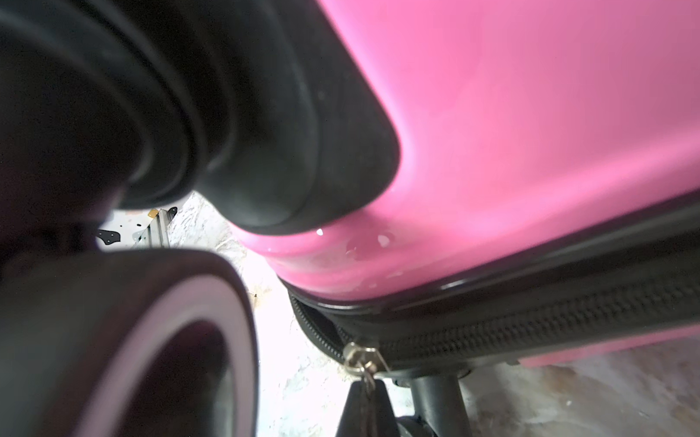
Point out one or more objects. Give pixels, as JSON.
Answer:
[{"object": "black zipper band", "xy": [588, 315]}]

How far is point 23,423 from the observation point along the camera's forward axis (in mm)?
37

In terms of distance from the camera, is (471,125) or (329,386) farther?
(329,386)

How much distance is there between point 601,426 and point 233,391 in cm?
16.4

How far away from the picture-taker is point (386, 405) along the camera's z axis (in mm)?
78

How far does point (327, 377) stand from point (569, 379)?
0.528ft

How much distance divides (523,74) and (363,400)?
8.1 centimetres

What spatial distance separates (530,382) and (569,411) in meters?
0.02

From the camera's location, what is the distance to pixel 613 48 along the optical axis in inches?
1.67

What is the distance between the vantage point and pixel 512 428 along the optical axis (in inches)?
5.69

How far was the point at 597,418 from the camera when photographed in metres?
0.13

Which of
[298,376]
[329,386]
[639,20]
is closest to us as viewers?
[639,20]

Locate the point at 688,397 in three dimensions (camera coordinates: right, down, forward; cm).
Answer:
(14.7, 7.3, 11.4)

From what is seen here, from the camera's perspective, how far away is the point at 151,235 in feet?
2.04

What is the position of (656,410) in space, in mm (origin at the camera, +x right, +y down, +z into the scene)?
(136, 80, 118)

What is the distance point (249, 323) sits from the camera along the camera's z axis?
0.08m

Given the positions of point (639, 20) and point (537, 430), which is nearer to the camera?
point (639, 20)

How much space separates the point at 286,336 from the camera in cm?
27.1
